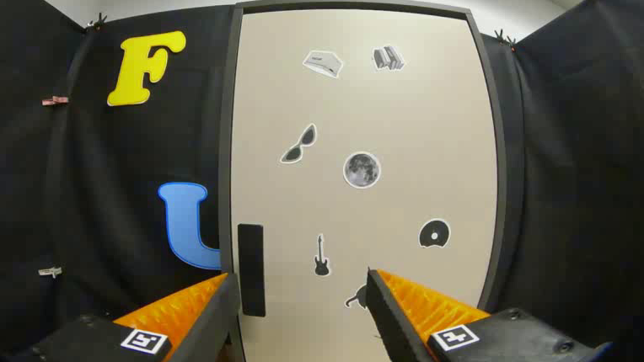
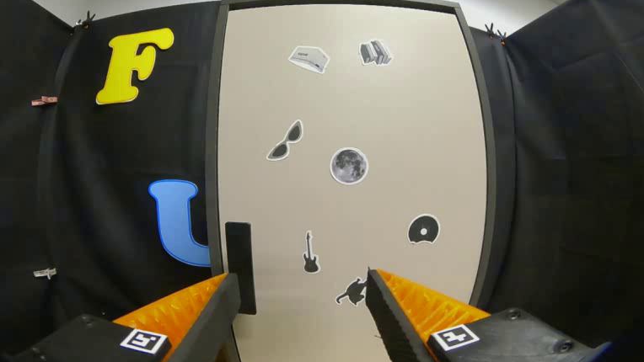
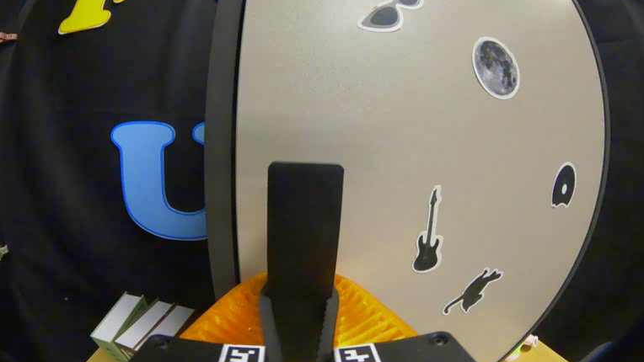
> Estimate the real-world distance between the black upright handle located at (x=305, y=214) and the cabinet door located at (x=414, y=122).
8 centimetres
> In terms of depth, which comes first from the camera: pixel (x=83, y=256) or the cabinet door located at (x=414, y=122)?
the cabinet door located at (x=414, y=122)
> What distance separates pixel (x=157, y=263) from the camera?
60 centimetres
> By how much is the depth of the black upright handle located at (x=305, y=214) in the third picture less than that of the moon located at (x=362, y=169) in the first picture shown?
22 centimetres
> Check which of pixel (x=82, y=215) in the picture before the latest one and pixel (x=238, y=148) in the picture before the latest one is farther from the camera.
pixel (x=82, y=215) in the picture before the latest one
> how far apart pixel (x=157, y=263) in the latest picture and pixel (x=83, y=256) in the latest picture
29 centimetres
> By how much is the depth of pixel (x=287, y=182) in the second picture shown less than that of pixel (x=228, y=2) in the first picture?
63 centimetres
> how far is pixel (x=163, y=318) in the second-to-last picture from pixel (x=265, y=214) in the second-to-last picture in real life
23 centimetres
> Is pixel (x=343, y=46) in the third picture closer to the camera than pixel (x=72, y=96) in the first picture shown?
yes
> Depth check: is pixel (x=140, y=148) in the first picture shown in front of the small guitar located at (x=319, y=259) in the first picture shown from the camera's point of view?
no
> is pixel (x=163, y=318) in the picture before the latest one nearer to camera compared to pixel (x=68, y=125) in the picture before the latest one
yes
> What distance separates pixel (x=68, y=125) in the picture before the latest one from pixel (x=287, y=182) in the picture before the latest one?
108 centimetres
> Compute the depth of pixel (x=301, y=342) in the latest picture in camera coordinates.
12 centimetres
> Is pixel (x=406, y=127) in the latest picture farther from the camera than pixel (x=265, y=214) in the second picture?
no
